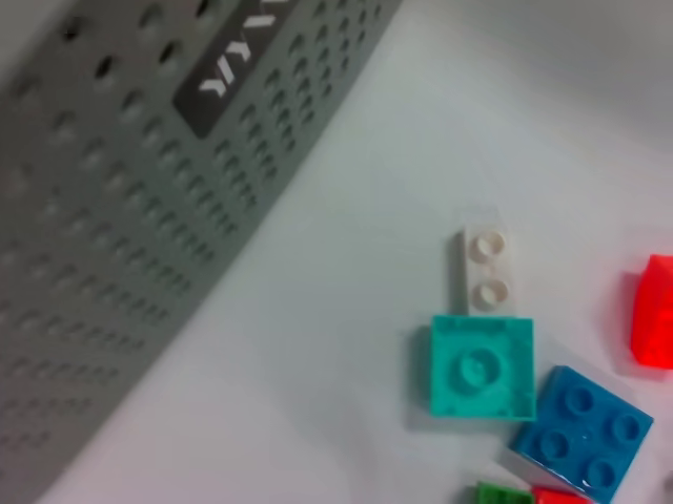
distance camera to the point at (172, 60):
108 mm
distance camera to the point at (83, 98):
93 mm
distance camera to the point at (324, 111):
201 mm
